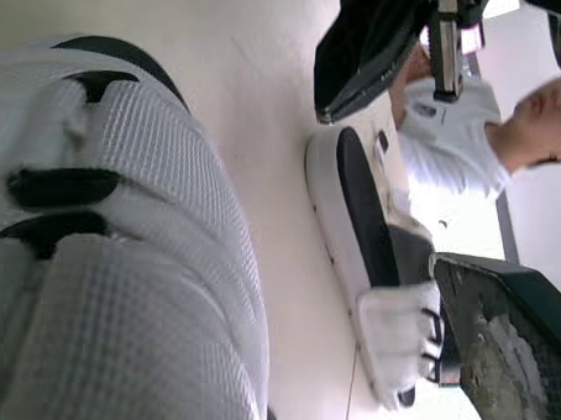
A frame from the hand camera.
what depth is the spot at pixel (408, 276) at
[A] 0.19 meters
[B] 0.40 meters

[B] 0.40 meters

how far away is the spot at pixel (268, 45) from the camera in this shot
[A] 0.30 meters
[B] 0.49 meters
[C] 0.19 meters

[A] 0.30 meters

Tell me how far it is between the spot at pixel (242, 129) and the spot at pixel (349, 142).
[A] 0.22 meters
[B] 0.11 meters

[B] 0.11 meters

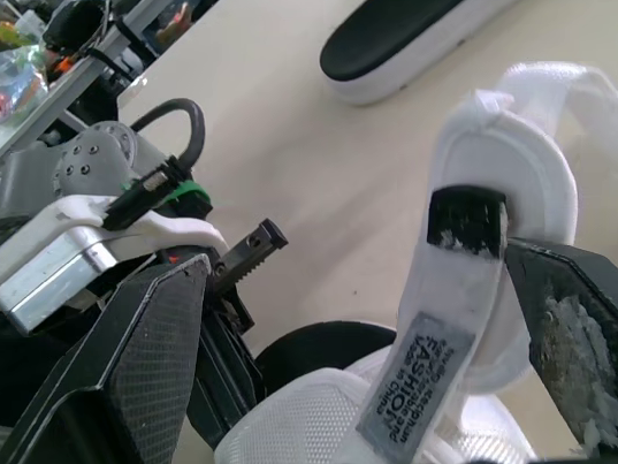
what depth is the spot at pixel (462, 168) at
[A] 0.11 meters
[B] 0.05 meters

[A] 0.11 meters

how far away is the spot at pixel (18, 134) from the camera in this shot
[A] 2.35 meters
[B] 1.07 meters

[B] 1.07 meters

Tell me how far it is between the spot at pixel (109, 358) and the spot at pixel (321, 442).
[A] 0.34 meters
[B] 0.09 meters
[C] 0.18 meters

[B] 0.09 meters

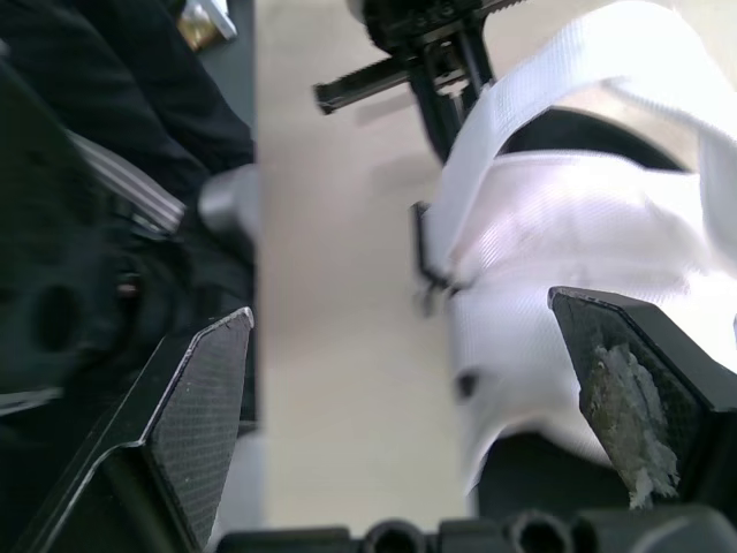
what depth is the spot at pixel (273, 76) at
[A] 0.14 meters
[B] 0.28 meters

[B] 0.28 meters

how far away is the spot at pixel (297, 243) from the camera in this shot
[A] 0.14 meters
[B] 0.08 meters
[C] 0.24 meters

[C] 0.24 meters

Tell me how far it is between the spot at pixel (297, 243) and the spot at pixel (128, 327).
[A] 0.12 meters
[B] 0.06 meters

[A] 0.12 meters

